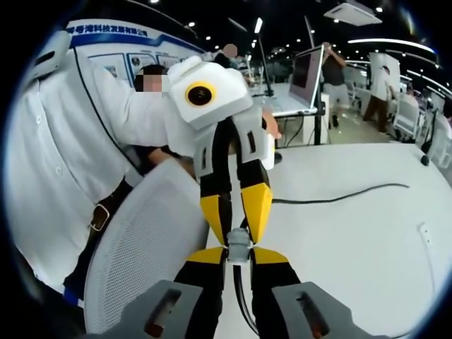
width across the gland at 239,248 - 0.7 inches
camera depth of the gland at 239,248 - 4.1 inches
